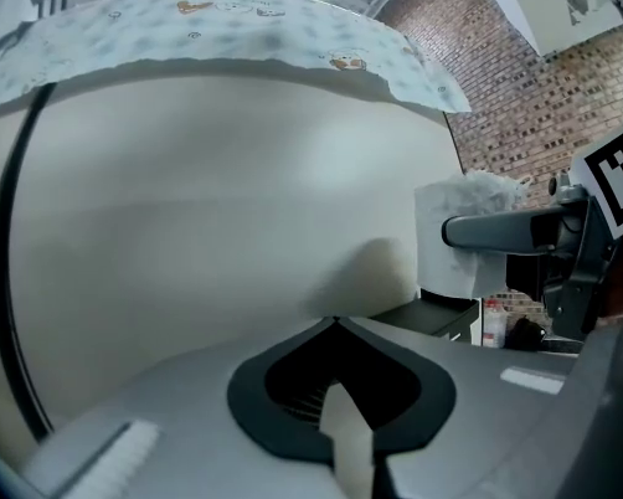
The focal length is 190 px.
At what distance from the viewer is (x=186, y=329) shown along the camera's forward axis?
175 mm

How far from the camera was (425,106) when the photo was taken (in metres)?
0.316

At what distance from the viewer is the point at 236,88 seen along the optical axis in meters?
0.198

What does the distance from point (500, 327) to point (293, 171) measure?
2.583 m

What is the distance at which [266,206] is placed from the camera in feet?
0.678

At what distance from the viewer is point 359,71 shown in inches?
8.98

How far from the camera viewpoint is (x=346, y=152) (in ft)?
0.793

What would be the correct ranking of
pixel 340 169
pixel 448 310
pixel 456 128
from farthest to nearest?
pixel 456 128 > pixel 340 169 > pixel 448 310

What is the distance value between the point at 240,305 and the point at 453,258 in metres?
0.213

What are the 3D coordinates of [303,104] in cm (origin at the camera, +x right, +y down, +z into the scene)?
(-1.7, -20.9, 22.7)

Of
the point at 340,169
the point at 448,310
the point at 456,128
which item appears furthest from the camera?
the point at 456,128

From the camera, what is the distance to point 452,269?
141 millimetres

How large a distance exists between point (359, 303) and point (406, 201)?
0.176 metres

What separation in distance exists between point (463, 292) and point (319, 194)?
189mm

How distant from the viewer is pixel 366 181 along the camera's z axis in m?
0.247

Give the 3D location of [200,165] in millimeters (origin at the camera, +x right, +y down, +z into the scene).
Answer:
(-128, -91, 187)

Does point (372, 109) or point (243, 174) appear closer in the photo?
point (243, 174)

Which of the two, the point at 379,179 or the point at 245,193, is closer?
the point at 245,193

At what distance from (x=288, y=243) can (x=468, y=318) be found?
22.3 centimetres

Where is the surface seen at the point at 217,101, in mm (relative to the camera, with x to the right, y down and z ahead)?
(-130, -188, 192)

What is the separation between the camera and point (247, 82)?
7.99 inches

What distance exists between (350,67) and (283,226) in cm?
27.1
